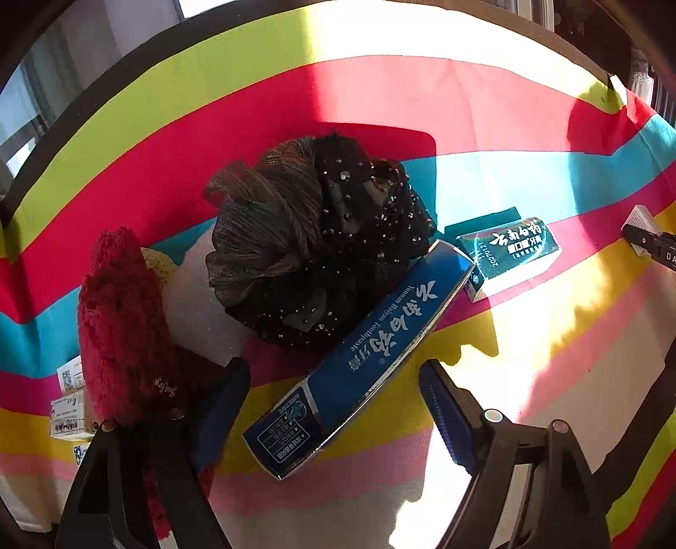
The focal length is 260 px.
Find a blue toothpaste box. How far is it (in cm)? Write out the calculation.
Position in the image: (363, 355)
Edge pixels: (343, 340), (385, 382)
Span in the image = sqrt((385 - 343)**2 + (382 - 340)**2) = 59 px
True span ~ 2.2 cm
Depth = focal length * true span / span in the image = 260 * 2.2 / 59 = 9.7 cm
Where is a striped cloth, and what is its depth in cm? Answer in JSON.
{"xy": [380, 101], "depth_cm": 12.1}
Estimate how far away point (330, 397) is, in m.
0.09
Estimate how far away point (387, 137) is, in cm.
13.5
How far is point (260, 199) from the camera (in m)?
0.08
